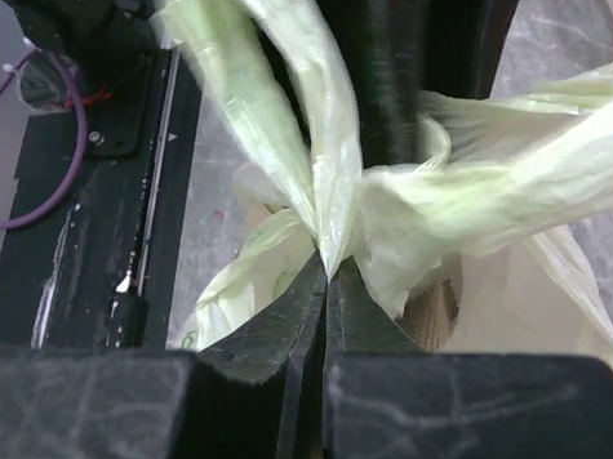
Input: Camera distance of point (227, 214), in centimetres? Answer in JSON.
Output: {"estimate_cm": 43}
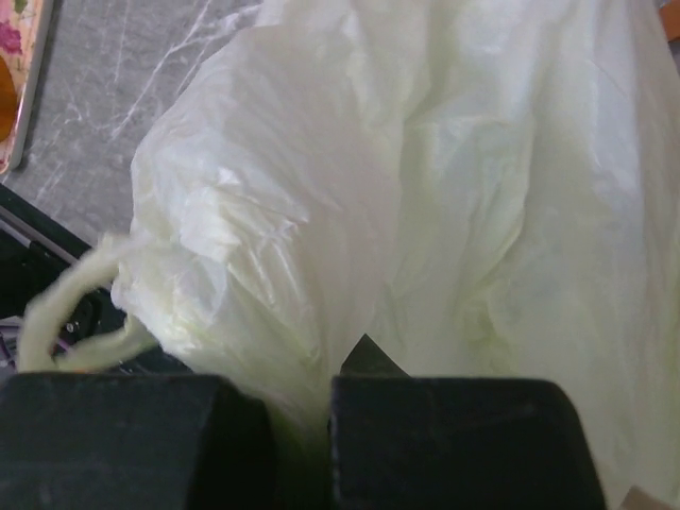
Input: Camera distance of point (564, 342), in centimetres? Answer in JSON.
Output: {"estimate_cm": 24}
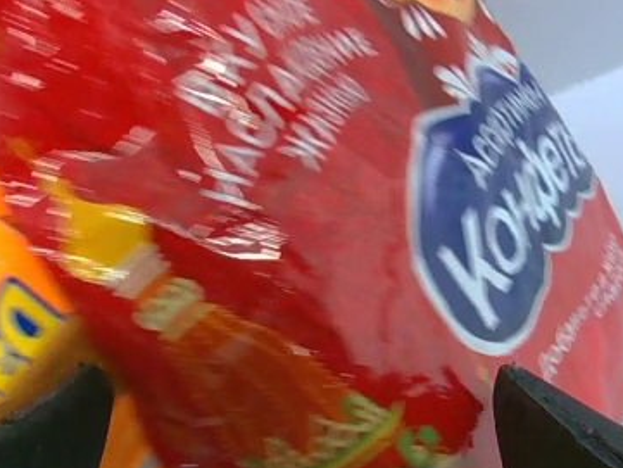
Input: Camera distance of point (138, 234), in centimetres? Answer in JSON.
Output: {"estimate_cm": 12}
